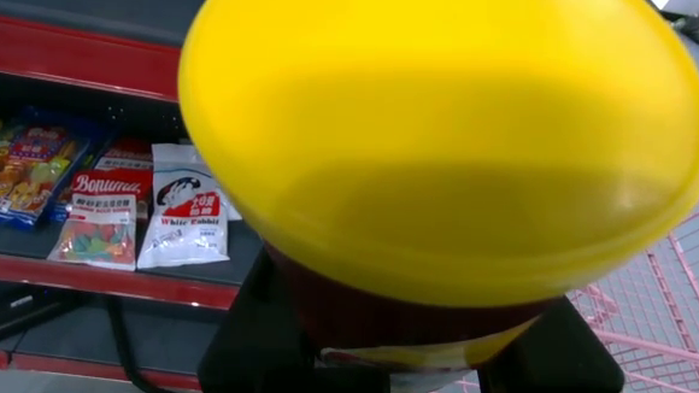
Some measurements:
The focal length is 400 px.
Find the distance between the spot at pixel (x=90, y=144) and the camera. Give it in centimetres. 71.1cm
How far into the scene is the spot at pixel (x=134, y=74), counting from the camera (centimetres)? 29.6cm
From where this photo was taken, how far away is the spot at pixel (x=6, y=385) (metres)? 0.920m
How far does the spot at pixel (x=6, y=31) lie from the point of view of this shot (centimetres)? 28.7cm
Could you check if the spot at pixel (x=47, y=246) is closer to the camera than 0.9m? yes
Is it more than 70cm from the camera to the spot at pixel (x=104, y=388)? yes
